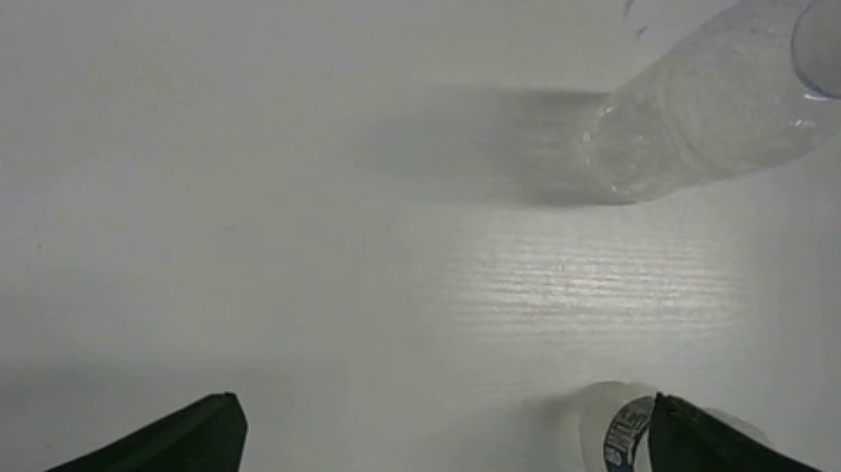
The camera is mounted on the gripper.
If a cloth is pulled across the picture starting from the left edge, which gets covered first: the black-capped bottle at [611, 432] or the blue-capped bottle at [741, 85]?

the black-capped bottle

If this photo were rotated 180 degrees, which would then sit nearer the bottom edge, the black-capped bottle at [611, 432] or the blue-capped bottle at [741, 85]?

the blue-capped bottle

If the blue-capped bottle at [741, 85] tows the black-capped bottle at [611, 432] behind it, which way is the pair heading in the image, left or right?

right

